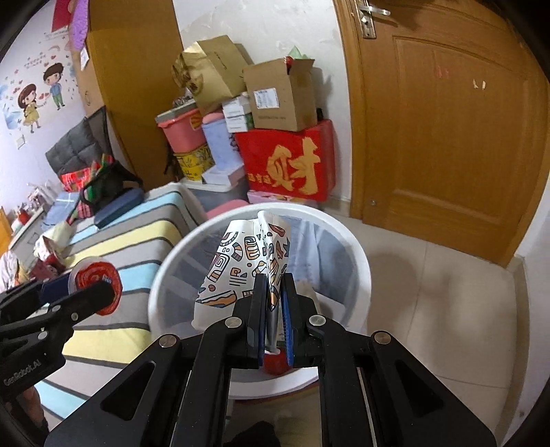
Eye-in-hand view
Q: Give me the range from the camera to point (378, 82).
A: 507 millimetres.
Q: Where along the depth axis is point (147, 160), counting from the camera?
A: 966 millimetres.
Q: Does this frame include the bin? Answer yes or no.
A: Yes.
